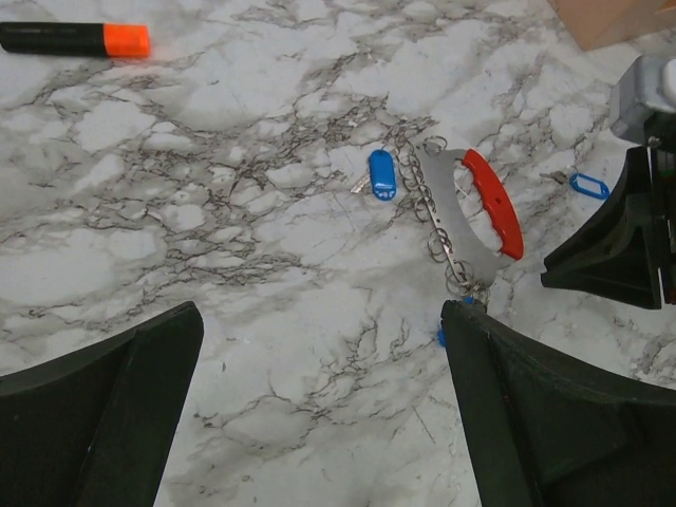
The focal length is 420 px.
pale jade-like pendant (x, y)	no pale jade-like pendant in view
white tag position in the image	not in frame
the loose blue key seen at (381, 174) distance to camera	14.6 inches
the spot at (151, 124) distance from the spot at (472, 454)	13.1 inches
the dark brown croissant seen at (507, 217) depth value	can't see any dark brown croissant
